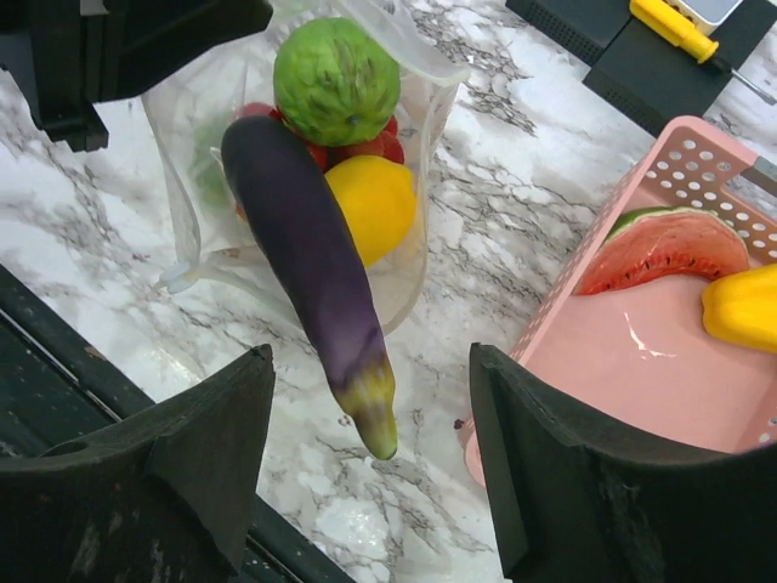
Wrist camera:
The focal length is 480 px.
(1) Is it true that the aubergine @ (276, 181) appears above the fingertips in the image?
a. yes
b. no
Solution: a. yes
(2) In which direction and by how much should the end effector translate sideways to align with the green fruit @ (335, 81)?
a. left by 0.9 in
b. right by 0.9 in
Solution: a. left by 0.9 in
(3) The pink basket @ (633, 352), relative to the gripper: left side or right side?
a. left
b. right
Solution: b. right
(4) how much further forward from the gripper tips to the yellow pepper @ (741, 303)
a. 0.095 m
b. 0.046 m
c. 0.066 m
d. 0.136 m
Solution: d. 0.136 m
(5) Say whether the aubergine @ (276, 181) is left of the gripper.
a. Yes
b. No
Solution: a. Yes
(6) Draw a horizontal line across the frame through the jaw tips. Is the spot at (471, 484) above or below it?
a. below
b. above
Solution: a. below
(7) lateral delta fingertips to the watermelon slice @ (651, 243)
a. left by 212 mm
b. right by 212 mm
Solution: b. right by 212 mm
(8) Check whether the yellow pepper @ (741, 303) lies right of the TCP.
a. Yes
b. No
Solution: a. Yes
